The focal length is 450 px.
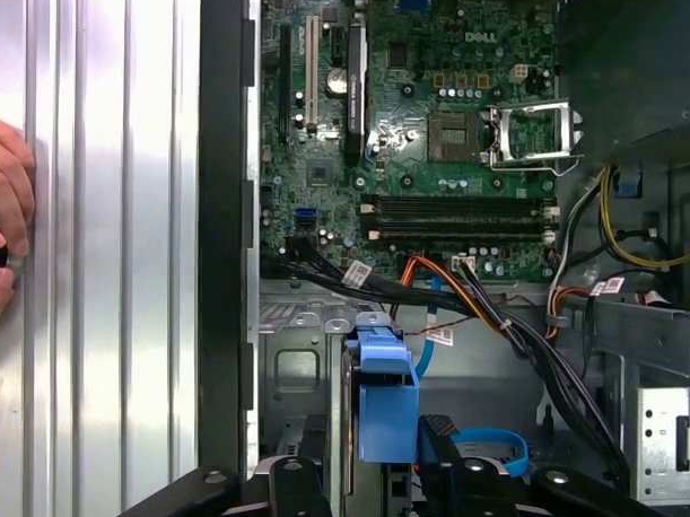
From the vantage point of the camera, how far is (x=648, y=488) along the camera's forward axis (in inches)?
8.88

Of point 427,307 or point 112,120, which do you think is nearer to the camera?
point 427,307

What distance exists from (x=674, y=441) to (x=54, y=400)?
1.433 ft

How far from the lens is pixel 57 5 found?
374 millimetres

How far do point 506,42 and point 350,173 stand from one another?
0.17 metres

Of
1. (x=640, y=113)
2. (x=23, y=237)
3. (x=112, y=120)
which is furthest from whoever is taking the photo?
(x=112, y=120)

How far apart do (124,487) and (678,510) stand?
0.39 m

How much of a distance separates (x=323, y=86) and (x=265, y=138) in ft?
0.20

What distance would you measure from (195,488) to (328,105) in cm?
31.4

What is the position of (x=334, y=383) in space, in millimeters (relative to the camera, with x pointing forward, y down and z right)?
(226, 63, -5)

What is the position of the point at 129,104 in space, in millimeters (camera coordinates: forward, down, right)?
(376, -130, -182)

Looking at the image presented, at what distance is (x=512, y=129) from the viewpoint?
37.0cm

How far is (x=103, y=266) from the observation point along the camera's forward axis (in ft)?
1.22

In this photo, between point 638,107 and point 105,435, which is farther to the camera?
point 105,435

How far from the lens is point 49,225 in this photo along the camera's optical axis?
37.1cm

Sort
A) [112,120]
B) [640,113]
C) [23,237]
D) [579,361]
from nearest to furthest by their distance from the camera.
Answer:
[640,113] < [579,361] < [23,237] < [112,120]

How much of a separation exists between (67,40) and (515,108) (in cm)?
37.7

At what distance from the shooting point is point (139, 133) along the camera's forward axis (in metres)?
0.38

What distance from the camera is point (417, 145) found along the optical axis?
0.37 meters

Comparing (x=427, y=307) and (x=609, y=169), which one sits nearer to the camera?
(x=427, y=307)

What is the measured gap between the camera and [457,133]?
1.208 feet

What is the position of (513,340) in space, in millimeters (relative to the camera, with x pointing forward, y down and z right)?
(309, 57, 116)

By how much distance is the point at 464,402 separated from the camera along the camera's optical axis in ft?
1.27
